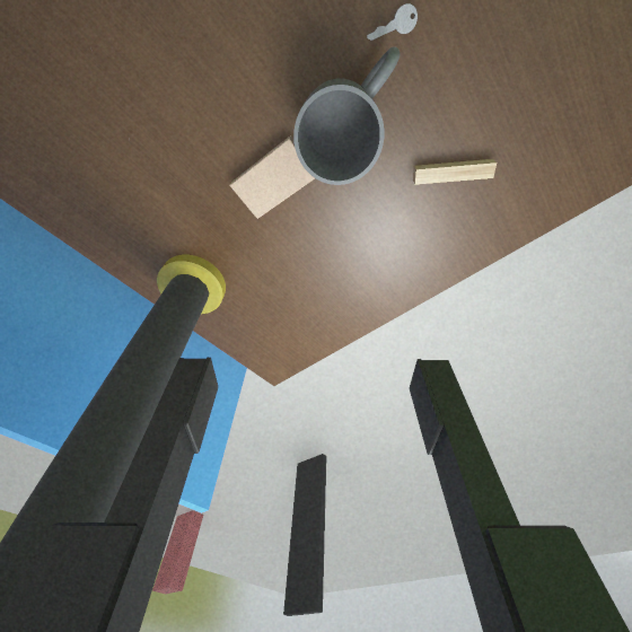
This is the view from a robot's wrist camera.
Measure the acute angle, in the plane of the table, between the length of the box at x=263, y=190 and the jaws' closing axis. 35 degrees
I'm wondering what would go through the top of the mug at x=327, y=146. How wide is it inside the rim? 7 centimetres
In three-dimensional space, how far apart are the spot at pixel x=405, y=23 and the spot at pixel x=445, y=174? 13 centimetres
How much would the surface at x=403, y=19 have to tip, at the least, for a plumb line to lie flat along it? 90 degrees
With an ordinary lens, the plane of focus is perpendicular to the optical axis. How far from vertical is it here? 50 degrees
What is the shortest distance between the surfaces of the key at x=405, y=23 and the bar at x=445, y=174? 11 centimetres
